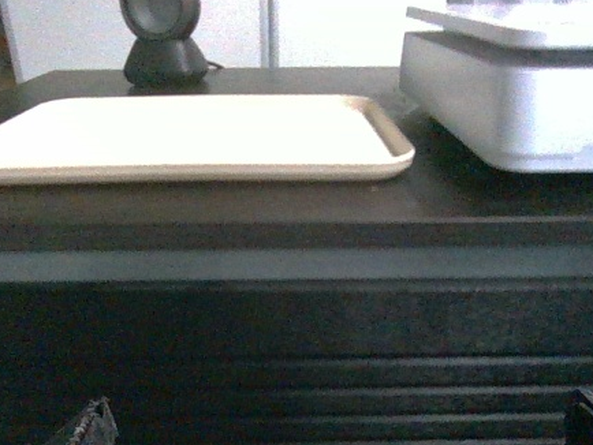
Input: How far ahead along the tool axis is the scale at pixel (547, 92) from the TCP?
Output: 227 millimetres along the approach axis.
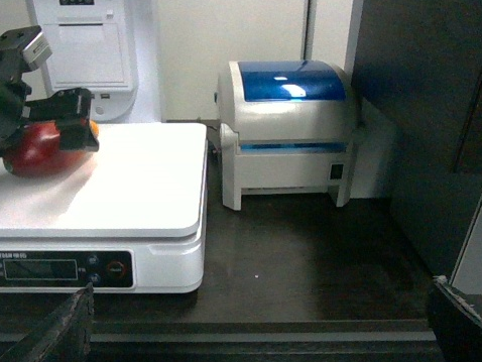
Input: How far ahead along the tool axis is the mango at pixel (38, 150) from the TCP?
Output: 302 millimetres along the approach axis.
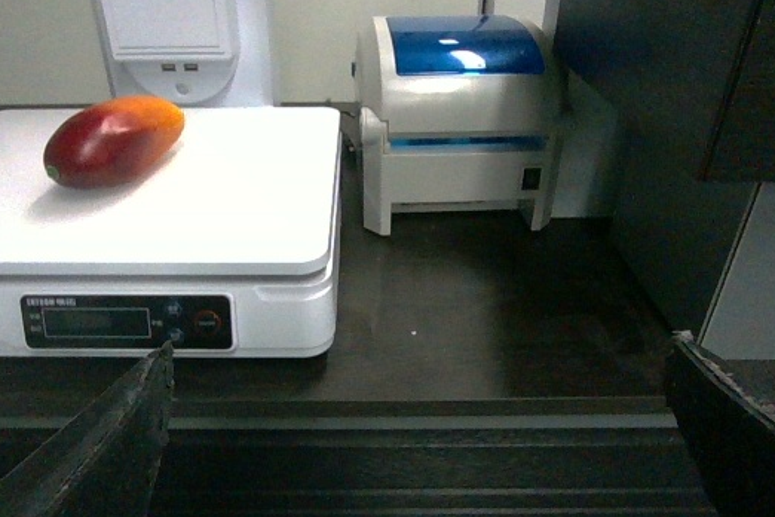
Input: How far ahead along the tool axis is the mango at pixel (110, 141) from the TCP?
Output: 312 millimetres along the approach axis.
